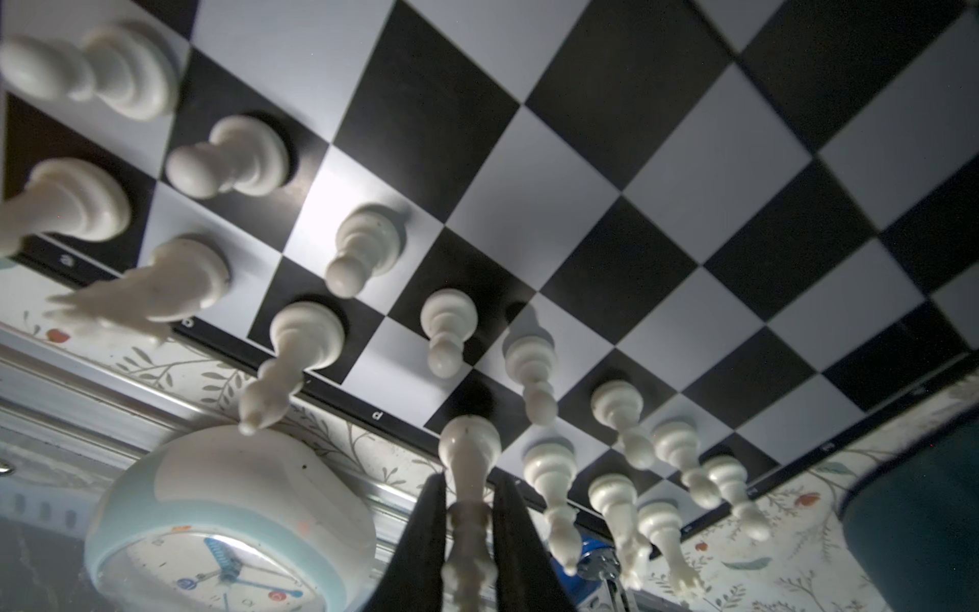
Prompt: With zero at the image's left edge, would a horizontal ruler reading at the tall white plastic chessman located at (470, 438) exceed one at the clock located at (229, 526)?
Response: Yes

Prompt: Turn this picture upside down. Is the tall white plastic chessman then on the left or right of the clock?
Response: Left

